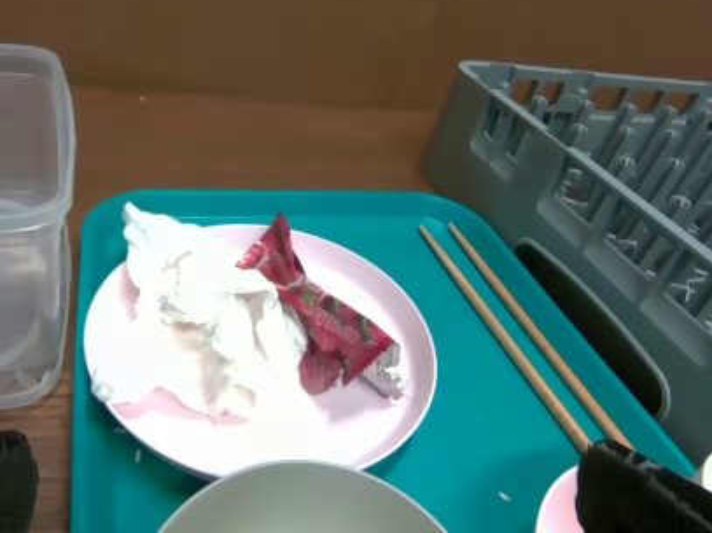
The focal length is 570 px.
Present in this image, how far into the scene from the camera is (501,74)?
0.524m

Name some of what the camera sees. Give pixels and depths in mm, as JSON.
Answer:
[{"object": "crumpled white paper napkin", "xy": [193, 303], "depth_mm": 290}, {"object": "small red sauce packet", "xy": [317, 310], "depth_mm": 295}]

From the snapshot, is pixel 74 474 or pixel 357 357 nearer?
pixel 74 474

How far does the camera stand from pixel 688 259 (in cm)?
32.9

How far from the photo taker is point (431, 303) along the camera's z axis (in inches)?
15.30

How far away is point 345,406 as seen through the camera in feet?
0.963

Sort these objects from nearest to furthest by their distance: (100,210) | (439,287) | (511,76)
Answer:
1. (100,210)
2. (439,287)
3. (511,76)

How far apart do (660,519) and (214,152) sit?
0.460 metres

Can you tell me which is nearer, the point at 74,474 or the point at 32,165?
the point at 74,474

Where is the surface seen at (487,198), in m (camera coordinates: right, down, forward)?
(0.105, -0.055, 0.469)

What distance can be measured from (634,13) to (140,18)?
21.93 inches

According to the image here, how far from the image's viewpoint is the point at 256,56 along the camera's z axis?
1.886 ft

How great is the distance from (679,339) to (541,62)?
45.5cm

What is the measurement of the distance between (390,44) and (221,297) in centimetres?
42.2

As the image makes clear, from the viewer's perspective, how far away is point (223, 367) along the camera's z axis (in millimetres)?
276

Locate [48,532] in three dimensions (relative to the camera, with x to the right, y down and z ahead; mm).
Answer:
(-122, 106, 215)

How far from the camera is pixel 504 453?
304mm

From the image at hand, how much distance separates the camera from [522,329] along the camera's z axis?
0.388 m
